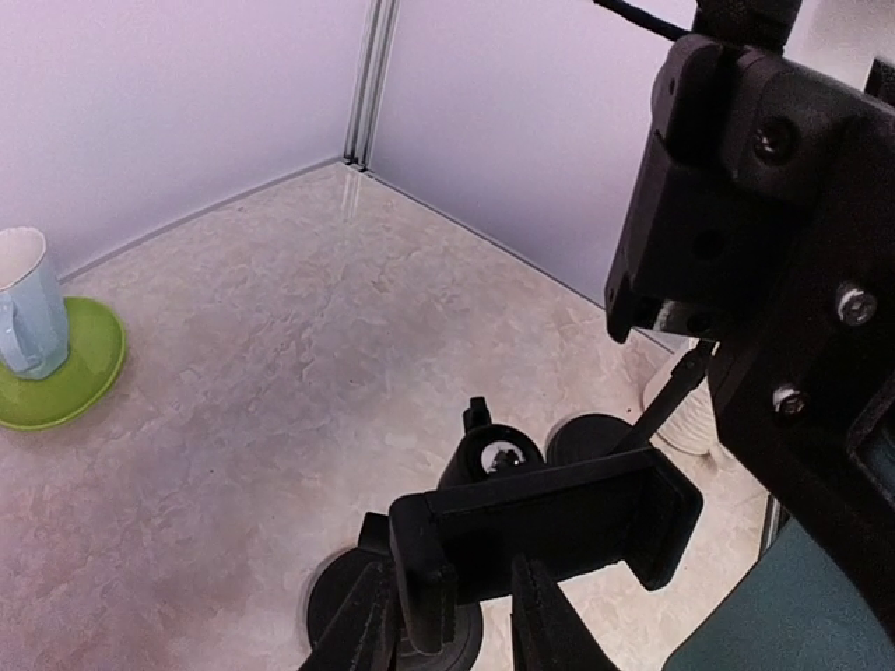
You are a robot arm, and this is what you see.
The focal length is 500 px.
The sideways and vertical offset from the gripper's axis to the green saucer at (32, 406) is 13.4in to the left and 3.8in down.
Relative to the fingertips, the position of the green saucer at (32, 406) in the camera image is higher.
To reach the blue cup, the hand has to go left.
